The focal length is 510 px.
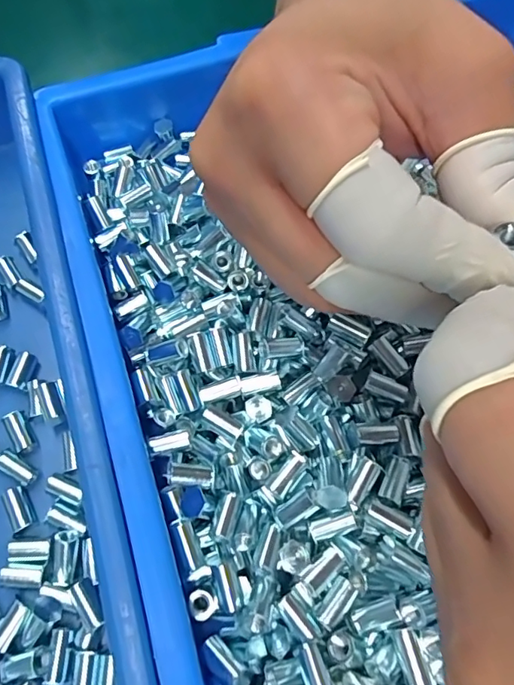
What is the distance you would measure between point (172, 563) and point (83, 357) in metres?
0.077

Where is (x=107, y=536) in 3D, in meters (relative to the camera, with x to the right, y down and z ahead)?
(-0.048, 0.061, 0.163)

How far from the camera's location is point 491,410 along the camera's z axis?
0.086 m

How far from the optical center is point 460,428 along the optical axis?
8.9cm

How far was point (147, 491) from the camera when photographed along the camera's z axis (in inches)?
6.93

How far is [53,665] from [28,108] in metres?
0.226

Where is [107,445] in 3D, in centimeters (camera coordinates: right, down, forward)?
(-5.2, 3.5, 17.3)

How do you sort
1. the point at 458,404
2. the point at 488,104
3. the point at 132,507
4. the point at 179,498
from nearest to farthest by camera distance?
the point at 458,404, the point at 488,104, the point at 132,507, the point at 179,498

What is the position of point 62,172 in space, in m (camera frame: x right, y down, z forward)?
(-0.087, -0.076, 0.216)

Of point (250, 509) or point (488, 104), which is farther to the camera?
point (250, 509)

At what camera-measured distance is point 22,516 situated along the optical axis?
0.193 m

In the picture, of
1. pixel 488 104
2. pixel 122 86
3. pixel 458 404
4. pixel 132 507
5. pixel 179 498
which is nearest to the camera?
pixel 458 404

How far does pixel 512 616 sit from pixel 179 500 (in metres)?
0.131

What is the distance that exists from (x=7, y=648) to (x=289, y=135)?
0.634 ft

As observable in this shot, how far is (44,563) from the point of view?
0.190 meters

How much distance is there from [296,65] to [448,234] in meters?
0.053

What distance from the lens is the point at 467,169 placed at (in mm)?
138

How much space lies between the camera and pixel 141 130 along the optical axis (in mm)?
271

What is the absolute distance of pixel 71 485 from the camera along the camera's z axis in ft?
0.654

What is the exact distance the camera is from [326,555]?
0.614ft

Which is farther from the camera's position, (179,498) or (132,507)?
(179,498)

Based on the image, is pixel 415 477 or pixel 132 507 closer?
pixel 132 507

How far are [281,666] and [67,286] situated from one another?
15.3 cm
